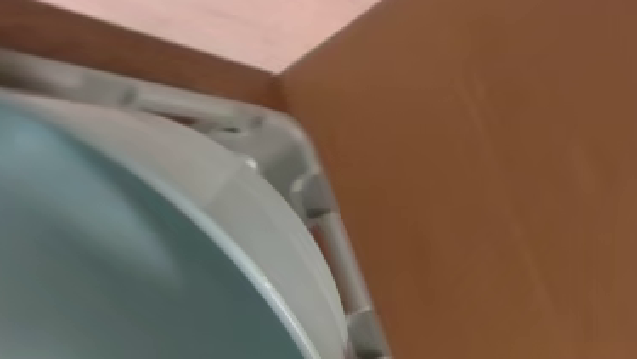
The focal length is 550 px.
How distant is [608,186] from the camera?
40.1 cm

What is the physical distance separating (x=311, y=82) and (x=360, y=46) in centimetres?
6.3

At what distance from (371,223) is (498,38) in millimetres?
195

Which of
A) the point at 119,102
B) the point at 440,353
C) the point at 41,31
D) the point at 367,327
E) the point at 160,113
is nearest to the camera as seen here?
the point at 119,102

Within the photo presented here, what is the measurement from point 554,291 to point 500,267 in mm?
45

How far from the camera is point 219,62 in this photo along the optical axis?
20.37 inches

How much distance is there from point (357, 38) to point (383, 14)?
0.106ft

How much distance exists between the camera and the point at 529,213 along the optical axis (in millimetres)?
433

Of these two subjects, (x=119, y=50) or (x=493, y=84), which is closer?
(x=119, y=50)

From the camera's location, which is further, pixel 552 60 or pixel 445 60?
pixel 445 60

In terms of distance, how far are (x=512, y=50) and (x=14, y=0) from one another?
362mm

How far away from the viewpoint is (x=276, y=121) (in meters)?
0.354

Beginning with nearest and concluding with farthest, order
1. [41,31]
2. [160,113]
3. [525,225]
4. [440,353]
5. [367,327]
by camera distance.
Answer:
[160,113] < [367,327] < [41,31] < [525,225] < [440,353]

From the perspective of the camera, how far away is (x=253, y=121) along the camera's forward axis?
13.55 inches

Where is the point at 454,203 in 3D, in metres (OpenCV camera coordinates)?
(0.117, 0.021, 0.468)

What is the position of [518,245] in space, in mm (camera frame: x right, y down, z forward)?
(162, 53, 436)

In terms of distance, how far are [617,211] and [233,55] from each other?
0.352 meters

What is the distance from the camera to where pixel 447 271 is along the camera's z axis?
46.9 centimetres

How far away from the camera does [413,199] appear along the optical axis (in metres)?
0.489

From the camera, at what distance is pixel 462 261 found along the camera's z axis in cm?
46.2

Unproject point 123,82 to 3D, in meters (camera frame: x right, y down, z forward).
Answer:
(-0.090, -0.044, 0.260)

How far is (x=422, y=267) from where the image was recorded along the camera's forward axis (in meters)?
0.482

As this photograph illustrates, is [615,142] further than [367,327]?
Yes
